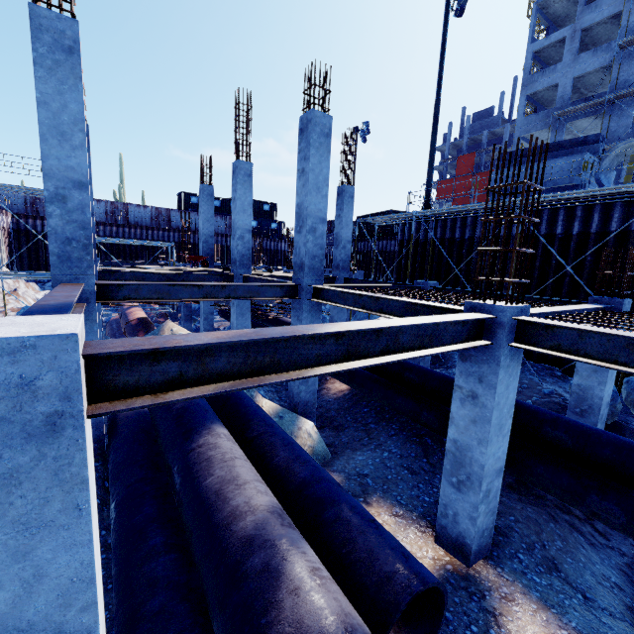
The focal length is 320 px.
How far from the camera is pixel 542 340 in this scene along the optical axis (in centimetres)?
399

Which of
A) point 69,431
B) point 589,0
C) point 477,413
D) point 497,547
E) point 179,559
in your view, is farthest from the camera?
point 589,0

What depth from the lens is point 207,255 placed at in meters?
16.3

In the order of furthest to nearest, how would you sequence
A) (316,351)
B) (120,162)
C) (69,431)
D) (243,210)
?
1. (120,162)
2. (243,210)
3. (316,351)
4. (69,431)

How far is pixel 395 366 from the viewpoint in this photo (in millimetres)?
8883

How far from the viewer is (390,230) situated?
30.0m

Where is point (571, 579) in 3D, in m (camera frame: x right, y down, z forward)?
(3.91, 4.04, 4.88)

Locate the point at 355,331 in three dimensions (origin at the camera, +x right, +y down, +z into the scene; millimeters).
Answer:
(339, 128, 2814)

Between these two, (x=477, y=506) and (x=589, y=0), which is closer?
(x=477, y=506)

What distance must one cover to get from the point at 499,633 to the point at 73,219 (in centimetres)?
847

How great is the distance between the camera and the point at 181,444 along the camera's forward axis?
173 inches

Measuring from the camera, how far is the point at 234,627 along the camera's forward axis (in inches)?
92.4

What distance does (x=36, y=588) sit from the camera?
1683 mm

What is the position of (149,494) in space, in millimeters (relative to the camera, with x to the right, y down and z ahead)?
(-2247, 2380, 4242)

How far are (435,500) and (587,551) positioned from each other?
8.35ft

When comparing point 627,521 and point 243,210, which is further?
point 243,210

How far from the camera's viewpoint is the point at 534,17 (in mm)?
32281

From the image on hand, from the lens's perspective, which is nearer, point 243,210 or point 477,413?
point 477,413

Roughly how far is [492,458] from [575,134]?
43953 millimetres

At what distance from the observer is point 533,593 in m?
4.36

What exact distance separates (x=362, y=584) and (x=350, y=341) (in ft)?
7.26

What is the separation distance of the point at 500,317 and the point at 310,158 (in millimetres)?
5799

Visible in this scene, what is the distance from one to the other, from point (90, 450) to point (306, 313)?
21.3 ft
